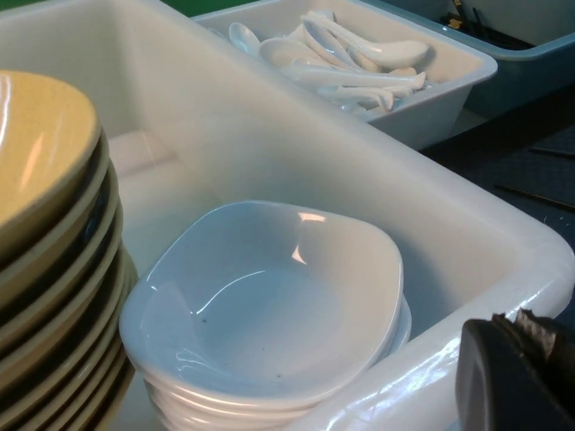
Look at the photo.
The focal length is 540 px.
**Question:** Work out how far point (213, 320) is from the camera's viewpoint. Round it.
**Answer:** Roughly 0.27m.

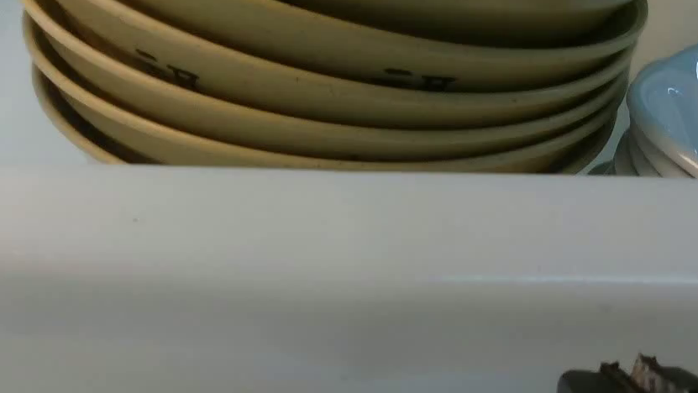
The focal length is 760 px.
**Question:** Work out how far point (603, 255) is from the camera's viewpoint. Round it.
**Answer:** Roughly 0.12m.

